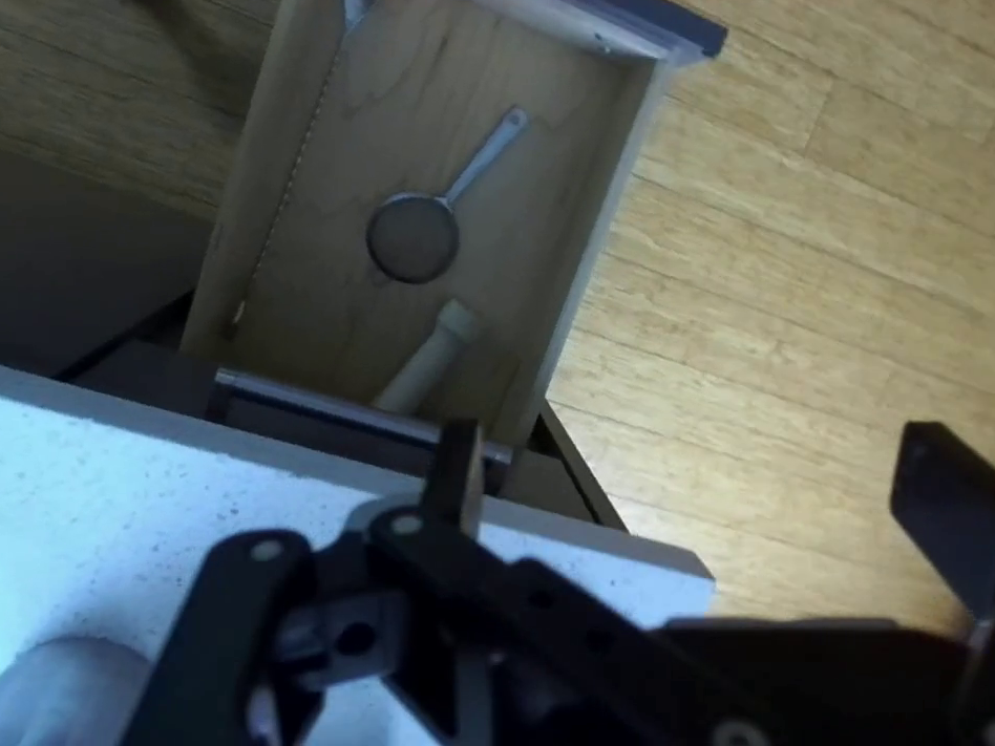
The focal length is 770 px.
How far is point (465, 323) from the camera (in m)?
0.673
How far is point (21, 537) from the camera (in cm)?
34.8
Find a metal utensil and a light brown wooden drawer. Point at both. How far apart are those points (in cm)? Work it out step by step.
Metal utensil: pixel (413, 235), depth ≈ 66.5 cm
Light brown wooden drawer: pixel (454, 57), depth ≈ 64.0 cm
Offset in the image plane ≈ 14.9 cm
Depth offset = 66.5 − 64.0 = 2.5 cm
Distance = √(offset in the image plane² + depth offset²) = √(14.9² + 2.5²) = 15.1 cm
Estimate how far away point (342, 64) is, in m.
0.626
